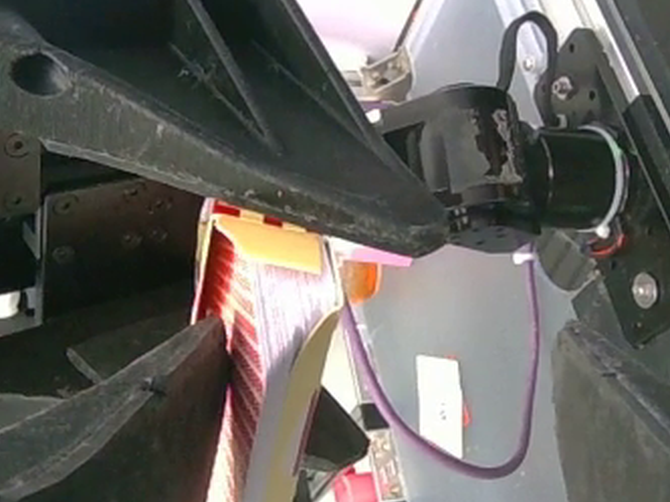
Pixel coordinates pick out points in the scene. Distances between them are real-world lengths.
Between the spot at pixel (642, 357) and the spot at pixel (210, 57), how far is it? Roughly 37.2 cm in a straight line.
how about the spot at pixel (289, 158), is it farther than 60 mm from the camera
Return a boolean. true
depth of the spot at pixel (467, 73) 65.9 cm from the camera.
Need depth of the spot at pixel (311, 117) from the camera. I'd estimate 16.9 cm.
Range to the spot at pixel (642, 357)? It's roughly 45.8 cm from the lens.
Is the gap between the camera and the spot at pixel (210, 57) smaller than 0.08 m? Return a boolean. false
